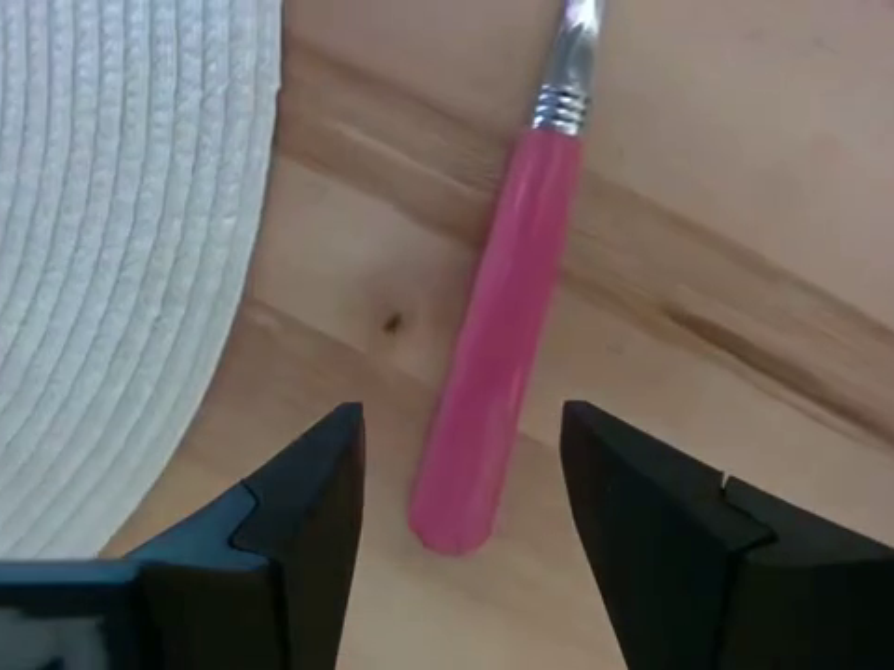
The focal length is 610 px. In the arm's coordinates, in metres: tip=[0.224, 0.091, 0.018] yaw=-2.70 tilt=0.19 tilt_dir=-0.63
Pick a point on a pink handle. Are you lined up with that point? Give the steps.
Pink handle: pixel (496, 319)
Spot straight below the gripper: (478, 395)
Offset right in the picture ≈ 0.004 m
Offset up in the picture ≈ 0.017 m
Picture right, in the arm's axes = (cos(yaw), sin(yaw)) = (cos(-2.70), sin(-2.70)) = (-0.904, -0.427)
Picture up, in the arm's axes = (-sin(yaw), cos(yaw)) = (0.427, -0.904)
Move = offset right · picture right + offset up · picture up = 0.004 · (-0.904, -0.427) + 0.017 · (0.427, -0.904) = (0.004, -0.017) m
New position = tip + move = (0.224, 0.091) + (0.004, -0.017) = (0.228, 0.074) m
Length of the move = √(0.004² + (-0.017)²) = 0.017 m
Lined up (within 0.02 m)? 0.017 < 0.02, so yes
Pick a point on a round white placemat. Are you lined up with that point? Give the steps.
Round white placemat: pixel (32, 242)
Spot straight below the gripper: (478, 395)
Offset right in the picture ≈ -0.101 m
Offset up in the picture ≈ 0.032 m
Picture right, in the arm's axes = (cos(yaw), sin(yaw)) = (cos(-2.70), sin(-2.70)) = (-0.904, -0.427)
Picture up, in the arm's axes = (-sin(yaw), cos(yaw)) = (0.427, -0.904)
Move = offset right · picture right + offset up · picture up = -0.101 · (-0.904, -0.427) + 0.032 · (0.427, -0.904) = (0.105, 0.014) m
New position = tip + move = (0.224, 0.091) + (0.105, 0.014) = (0.329, 0.105) m
Length of the move = √(0.105² + 0.014²) = 0.106 m
Lined up (within 0.02 m)? 0.106 ≥ 0.02, so no
